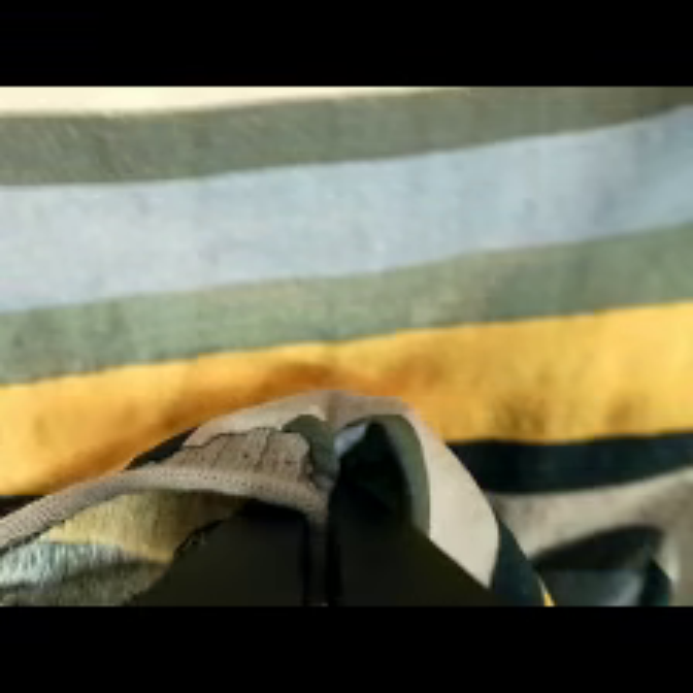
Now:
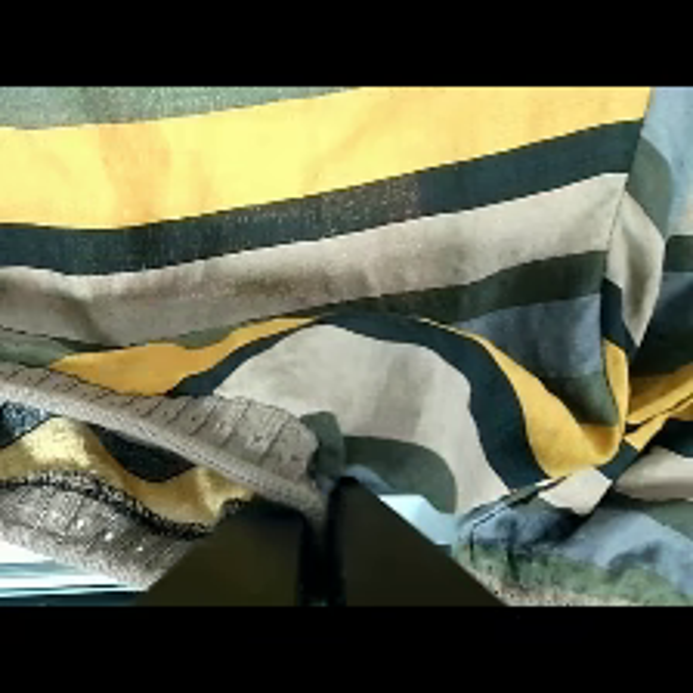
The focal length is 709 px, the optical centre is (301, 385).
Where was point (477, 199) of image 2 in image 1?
[532, 482]
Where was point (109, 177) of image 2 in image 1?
[50, 433]
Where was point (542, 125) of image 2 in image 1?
[625, 415]
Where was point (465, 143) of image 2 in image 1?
[527, 423]
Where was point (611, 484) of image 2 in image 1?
out of view
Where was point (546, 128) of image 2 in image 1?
[628, 419]
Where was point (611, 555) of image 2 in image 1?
out of view
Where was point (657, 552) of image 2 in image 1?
out of view
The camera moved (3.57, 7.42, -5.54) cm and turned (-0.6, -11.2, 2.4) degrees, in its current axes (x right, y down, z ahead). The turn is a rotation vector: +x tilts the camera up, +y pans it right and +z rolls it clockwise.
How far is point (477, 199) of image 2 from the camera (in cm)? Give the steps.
In image 1: (532, 482)
Lens distortion: small
Without the rotation = (532, 482) rotated by (0.6, 11.2, -2.4) degrees = (702, 469)
Shift in y = 469 - 199 = 270 px
Pixels from centre = 469 - 385 = 84 px
Depth = (focal length * move down - pixels from centre * move ahead) / shift = (709 * 7.42 - 84 * (-5.54)) / 270 = (5260.78 - (-465.36)) / 270 = 5726.14 / 270 = 21.2 cm
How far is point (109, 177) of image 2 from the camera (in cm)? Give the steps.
In image 1: (50, 433)
Lens distortion: small
Without the rotation = (50, 433) rotated by (0.6, 11.2, -2.4) degrees = (200, 431)
Shift in y = 431 - 177 = 254 px
Pixels from centre = 431 - 385 = 46 px
Depth = (focal length * move down - pixels from centre * move ahead) / shift = (709 * 7.42 - 46 * (-5.54)) / 254 = (5260.78 - (-254.84)) / 254 = 5515.62 / 254 = 21.7 cm
